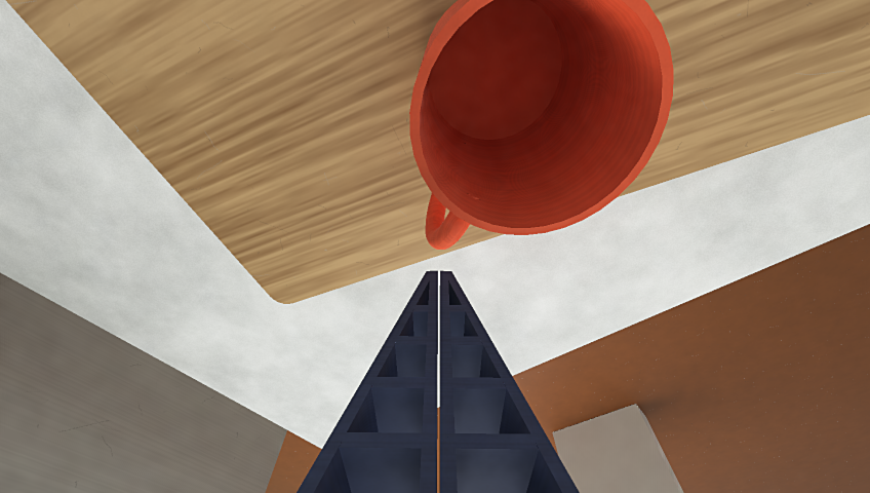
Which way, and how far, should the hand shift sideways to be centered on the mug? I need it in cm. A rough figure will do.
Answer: 6 to the right
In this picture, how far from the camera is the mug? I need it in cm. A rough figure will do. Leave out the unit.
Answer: 20
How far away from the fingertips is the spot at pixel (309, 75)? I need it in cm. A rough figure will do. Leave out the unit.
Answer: 14
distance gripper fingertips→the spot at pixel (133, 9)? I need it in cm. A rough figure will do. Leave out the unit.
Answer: 21
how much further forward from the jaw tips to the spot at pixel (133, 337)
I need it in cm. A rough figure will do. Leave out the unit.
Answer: 11
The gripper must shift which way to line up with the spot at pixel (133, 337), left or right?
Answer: left
